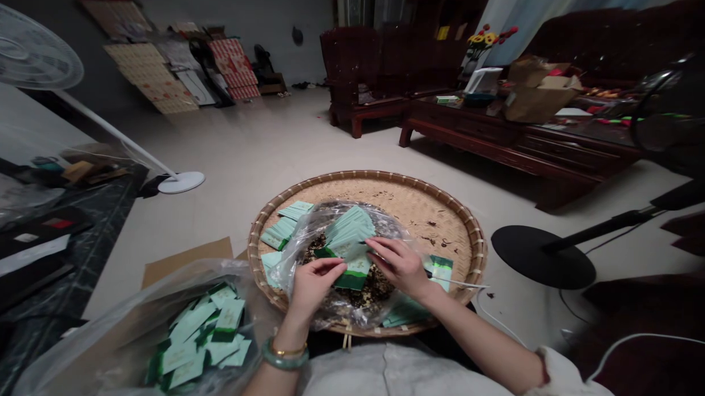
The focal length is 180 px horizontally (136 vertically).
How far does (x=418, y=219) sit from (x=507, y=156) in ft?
3.564

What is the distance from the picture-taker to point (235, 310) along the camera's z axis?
0.469 meters

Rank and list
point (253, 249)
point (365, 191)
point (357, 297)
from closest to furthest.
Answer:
point (357, 297) → point (253, 249) → point (365, 191)

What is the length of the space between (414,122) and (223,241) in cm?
174.4

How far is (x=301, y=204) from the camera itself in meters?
0.710

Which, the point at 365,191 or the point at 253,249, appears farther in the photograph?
the point at 365,191

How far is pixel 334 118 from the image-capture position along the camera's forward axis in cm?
224.0

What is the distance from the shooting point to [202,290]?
674 millimetres

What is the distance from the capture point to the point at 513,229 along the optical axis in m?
1.035

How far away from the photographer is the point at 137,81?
8.454 feet

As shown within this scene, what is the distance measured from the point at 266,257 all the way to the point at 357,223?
12.69 inches

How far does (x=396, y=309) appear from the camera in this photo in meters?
0.372

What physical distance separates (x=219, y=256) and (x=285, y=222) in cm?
31.1

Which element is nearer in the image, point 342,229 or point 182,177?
point 342,229

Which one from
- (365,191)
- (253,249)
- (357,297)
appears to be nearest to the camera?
(357,297)

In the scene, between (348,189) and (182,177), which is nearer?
(348,189)

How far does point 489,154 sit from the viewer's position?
128.4cm

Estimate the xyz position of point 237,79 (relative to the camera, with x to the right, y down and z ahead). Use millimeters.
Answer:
(-2450, -3344, 3594)

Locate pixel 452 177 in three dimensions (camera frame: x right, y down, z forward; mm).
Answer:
(870, -243, 1609)

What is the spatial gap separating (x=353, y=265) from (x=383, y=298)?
0.147 m

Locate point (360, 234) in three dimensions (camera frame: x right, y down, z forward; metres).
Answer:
(0.017, 0.116, 0.432)

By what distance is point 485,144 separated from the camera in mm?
1233

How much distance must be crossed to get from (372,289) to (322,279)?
0.162 meters
